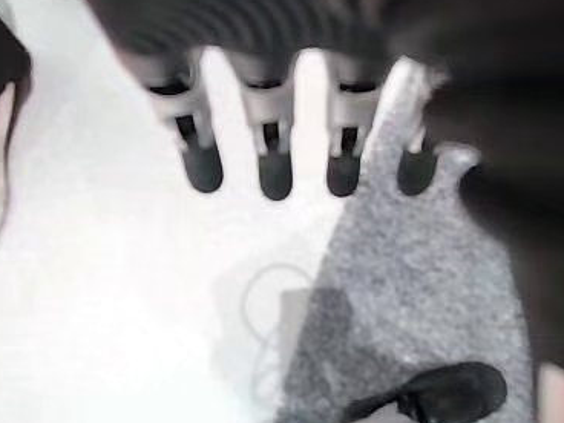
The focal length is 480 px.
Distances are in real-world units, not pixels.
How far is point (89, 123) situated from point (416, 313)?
0.561 metres

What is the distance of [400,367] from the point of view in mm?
572

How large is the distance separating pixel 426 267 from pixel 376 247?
7.0 cm

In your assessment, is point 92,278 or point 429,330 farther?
point 92,278

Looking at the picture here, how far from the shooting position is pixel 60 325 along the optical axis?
0.701 metres

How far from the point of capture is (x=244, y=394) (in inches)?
24.07

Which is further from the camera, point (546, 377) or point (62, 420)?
point (62, 420)

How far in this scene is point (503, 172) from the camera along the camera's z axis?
0.058m

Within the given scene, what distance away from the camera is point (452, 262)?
594 millimetres

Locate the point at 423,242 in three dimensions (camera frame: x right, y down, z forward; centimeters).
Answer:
(18.2, 4.1, 61.0)

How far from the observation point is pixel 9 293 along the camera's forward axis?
28.98 inches

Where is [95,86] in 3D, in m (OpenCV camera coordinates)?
(-0.282, -0.183, 0.795)

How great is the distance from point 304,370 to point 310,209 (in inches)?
8.59

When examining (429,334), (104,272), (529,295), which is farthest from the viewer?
(104,272)

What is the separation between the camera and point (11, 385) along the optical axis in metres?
0.695

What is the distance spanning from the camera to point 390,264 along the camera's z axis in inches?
24.10

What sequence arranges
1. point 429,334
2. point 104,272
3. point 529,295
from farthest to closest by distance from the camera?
1. point 104,272
2. point 429,334
3. point 529,295

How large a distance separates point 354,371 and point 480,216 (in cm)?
56.3

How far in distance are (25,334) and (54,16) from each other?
0.505 meters

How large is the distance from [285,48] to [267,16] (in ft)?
0.041

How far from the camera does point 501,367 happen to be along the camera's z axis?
0.547 m

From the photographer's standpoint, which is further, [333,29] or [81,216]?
[81,216]

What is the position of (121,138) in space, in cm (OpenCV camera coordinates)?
(-23.7, -10.3, 75.9)
